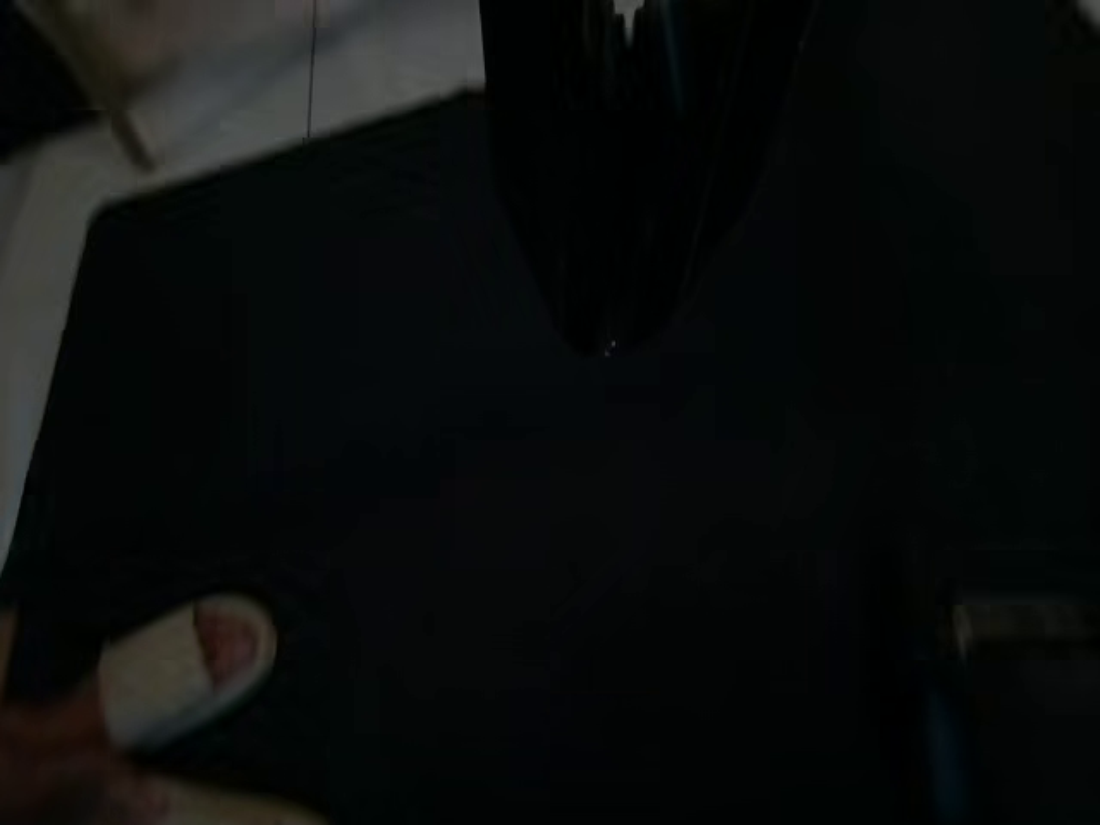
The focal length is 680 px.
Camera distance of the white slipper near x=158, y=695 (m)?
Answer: Roughly 0.472 m from the viewpoint.
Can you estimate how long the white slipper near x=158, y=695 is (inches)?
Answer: Estimated 5.0 in.
